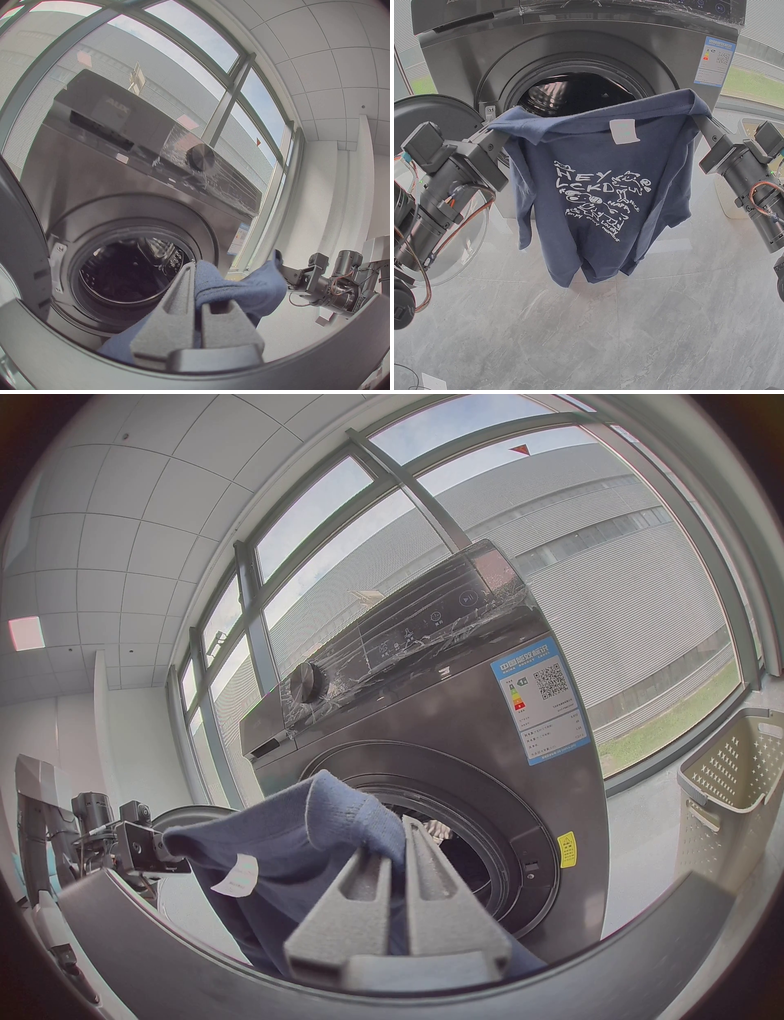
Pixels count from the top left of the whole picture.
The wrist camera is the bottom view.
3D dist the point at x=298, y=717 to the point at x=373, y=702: 13 centimeters
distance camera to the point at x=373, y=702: 25 centimeters
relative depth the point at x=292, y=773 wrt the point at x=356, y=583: -77 centimeters
